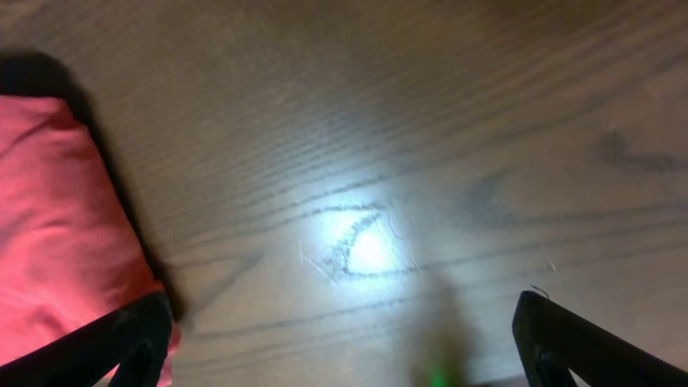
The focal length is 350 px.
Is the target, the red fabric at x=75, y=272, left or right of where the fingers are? My answer: left.
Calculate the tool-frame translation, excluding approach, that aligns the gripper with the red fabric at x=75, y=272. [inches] Shift 6.5 in left and 2.5 in down.
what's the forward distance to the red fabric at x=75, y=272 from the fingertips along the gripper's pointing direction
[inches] 4.0 in ahead.
